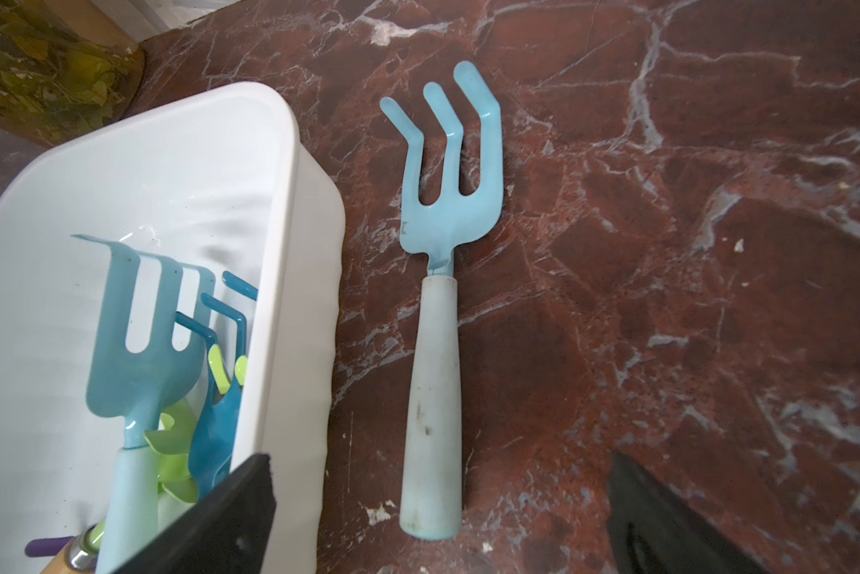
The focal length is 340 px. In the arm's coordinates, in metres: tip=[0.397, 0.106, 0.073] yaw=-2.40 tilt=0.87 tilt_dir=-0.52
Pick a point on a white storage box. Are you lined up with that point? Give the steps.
White storage box: at (197, 181)
Going straight down, the gripper lands at: (486, 445)
Offset right in the picture: about -0.183 m
Offset up in the picture: about 0.147 m
Picture right, in the arm's axes = (cos(yaw), sin(yaw)) = (cos(-2.40), sin(-2.40)) = (-0.737, -0.675)
Picture up, in the arm's axes = (-sin(yaw), cos(yaw)) = (0.675, -0.737)
Move = offset right * picture right + offset up * picture up = -0.183 * (-0.737, -0.675) + 0.147 * (0.675, -0.737) = (0.234, 0.015) m
Goal = tip + move = (0.397, 0.106) + (0.234, 0.015) = (0.631, 0.121) m
Length of the move = sqrt(0.234^2 + 0.015^2) = 0.234 m
Lined up (within 0.02 m)? 0.234 >= 0.02, so no
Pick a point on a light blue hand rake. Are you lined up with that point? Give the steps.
Light blue hand rake: at (458, 219)
Going straight down, the gripper lands at: (486, 445)
Offset right in the picture: about -0.008 m
Offset up in the picture: about 0.102 m
Picture right, in the arm's axes = (cos(yaw), sin(yaw)) = (cos(-2.40), sin(-2.40)) = (-0.737, -0.675)
Picture up, in the arm's axes = (-sin(yaw), cos(yaw)) = (0.675, -0.737)
Move = offset right * picture right + offset up * picture up = -0.008 * (-0.737, -0.675) + 0.102 * (0.675, -0.737) = (0.075, -0.070) m
Goal = tip + move = (0.397, 0.106) + (0.075, -0.070) = (0.472, 0.036) m
Length of the move = sqrt(0.075^2 + (-0.070)^2) = 0.103 m
Lined up (within 0.02 m)? 0.103 >= 0.02, so no
